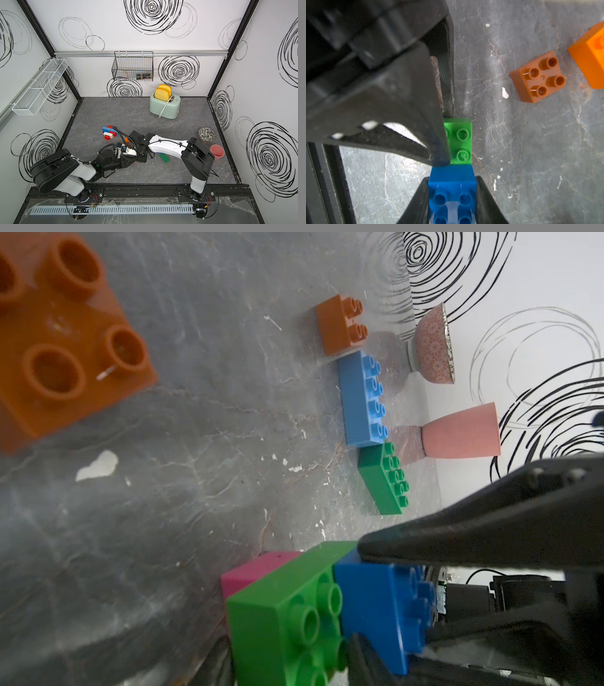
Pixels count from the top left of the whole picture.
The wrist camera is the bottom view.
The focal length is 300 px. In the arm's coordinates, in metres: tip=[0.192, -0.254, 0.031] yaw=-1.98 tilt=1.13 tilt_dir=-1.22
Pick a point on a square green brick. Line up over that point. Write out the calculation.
Square green brick: pixel (281, 610)
Where the gripper would land: (288, 642)
Offset right in the image ≈ -0.020 m
Offset up in the image ≈ 0.013 m
Image right, in the arm's axes = (cos(yaw), sin(yaw)) = (cos(-1.98), sin(-1.98)) = (-0.398, -0.917)
Image up, in the arm's axes = (-sin(yaw), cos(yaw)) = (0.917, -0.398)
Move = offset right * image right + offset up * image up = -0.020 * (-0.398, -0.917) + 0.013 * (0.917, -0.398) = (0.020, 0.013) m
New position = tip + move = (0.192, -0.254) + (0.020, 0.013) = (0.212, -0.241) m
Distance to move = sqrt(0.020^2 + 0.013^2) = 0.024 m
Lined up before moving (within 0.02 m)? 0.024 >= 0.02, so no
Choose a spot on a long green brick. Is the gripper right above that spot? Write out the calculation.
Long green brick: pixel (383, 477)
Where the gripper would land: (288, 642)
Offset right in the image ≈ 0.152 m
Offset up in the image ≈ 0.076 m
Image right, in the arm's axes = (cos(yaw), sin(yaw)) = (cos(-1.98), sin(-1.98)) = (-0.398, -0.917)
Image up, in the arm's axes = (-sin(yaw), cos(yaw)) = (0.917, -0.398)
Move = offset right * image right + offset up * image up = 0.152 * (-0.398, -0.917) + 0.076 * (0.917, -0.398) = (0.009, -0.170) m
New position = tip + move = (0.192, -0.254) + (0.009, -0.170) = (0.201, -0.424) m
Distance to move = sqrt(0.009^2 + (-0.170)^2) = 0.170 m
Lined up (within 0.02 m)? 0.170 >= 0.02, so no
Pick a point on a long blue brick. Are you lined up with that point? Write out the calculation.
Long blue brick: pixel (363, 398)
Where the gripper would land: (288, 642)
Offset right in the image ≈ 0.114 m
Offset up in the image ≈ 0.126 m
Image right, in the arm's axes = (cos(yaw), sin(yaw)) = (cos(-1.98), sin(-1.98)) = (-0.398, -0.917)
Image up, in the arm's axes = (-sin(yaw), cos(yaw)) = (0.917, -0.398)
Move = offset right * image right + offset up * image up = 0.114 * (-0.398, -0.917) + 0.126 * (0.917, -0.398) = (0.070, -0.155) m
New position = tip + move = (0.192, -0.254) + (0.070, -0.155) = (0.262, -0.409) m
Distance to move = sqrt(0.070^2 + (-0.155)^2) = 0.170 m
Lined up (within 0.02 m)? 0.170 >= 0.02, so no
